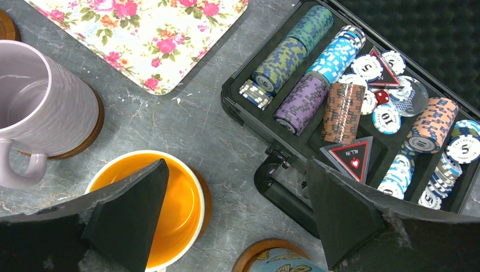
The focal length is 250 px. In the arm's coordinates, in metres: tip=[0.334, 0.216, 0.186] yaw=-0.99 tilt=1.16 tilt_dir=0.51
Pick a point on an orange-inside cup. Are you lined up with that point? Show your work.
Orange-inside cup: pixel (182, 213)
Going straight down, the gripper lands at: (215, 184)
Gap right in the picture ≈ -0.039 m
Gap up in the picture ≈ -0.036 m
Picture right, in the arm's axes = (cos(yaw), sin(yaw)) = (cos(-0.99), sin(-0.99)) = (0.549, -0.836)
Picture up, in the arm's axes = (-sin(yaw), cos(yaw)) = (0.836, 0.549)
Move = gap right × picture right + gap up × picture up = -0.039 × (0.549, -0.836) + (-0.036) × (0.836, 0.549) = (-0.052, 0.013) m
Goal = tip + move = (0.334, 0.216) + (-0.052, 0.013) = (0.282, 0.229) m
Length of the move = √((-0.052)² + 0.013²) = 0.054 m
Lined up (within 0.02 m)? 0.054 ≥ 0.02, so no
